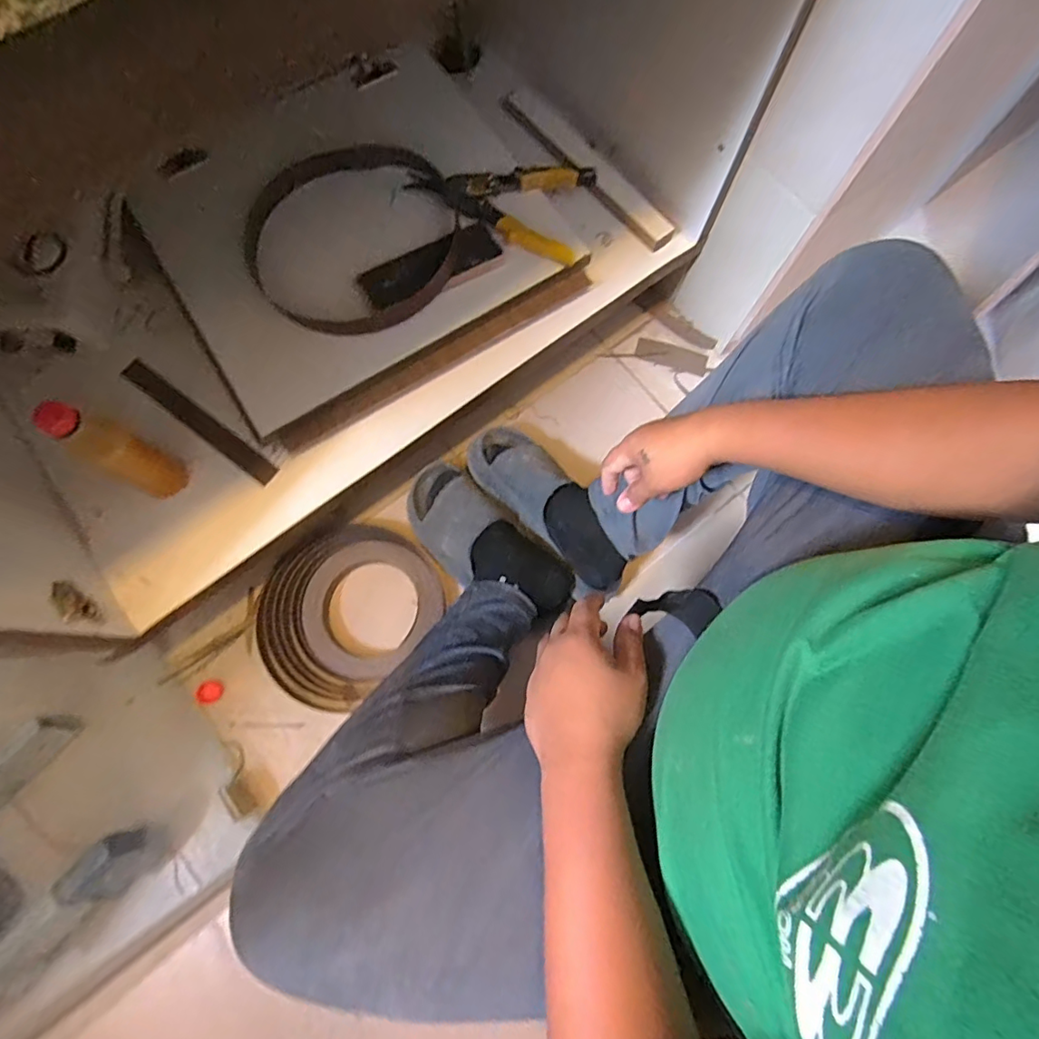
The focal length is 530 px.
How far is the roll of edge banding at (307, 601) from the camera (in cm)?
70.8
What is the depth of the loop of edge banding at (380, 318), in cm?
65.6
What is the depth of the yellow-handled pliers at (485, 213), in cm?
68.3
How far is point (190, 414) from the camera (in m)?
0.658
